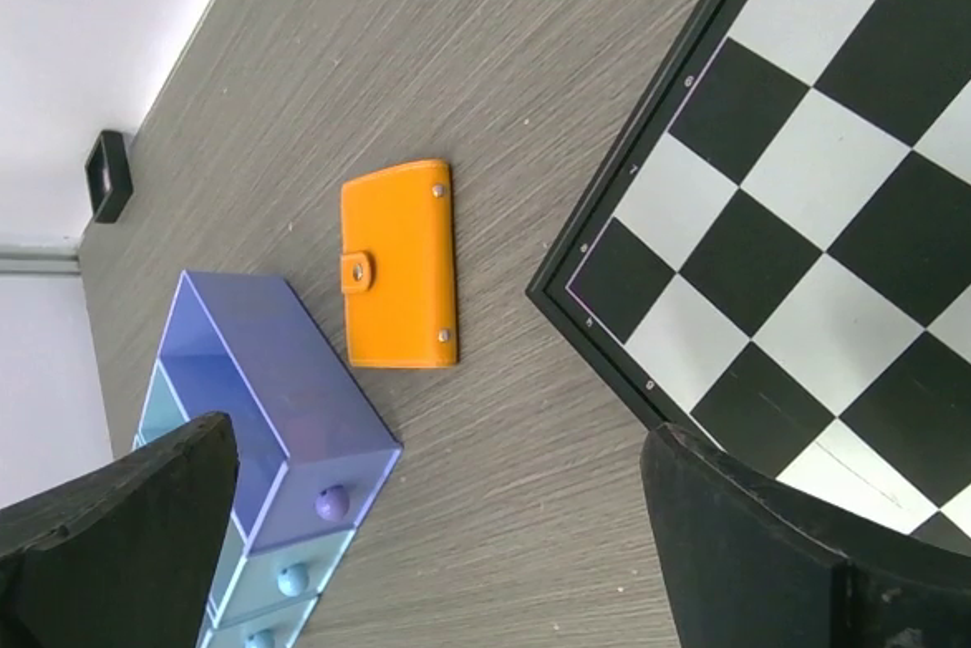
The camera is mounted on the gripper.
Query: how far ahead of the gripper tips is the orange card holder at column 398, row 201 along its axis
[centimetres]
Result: 21.5 cm
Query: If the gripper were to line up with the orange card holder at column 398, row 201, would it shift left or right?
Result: left
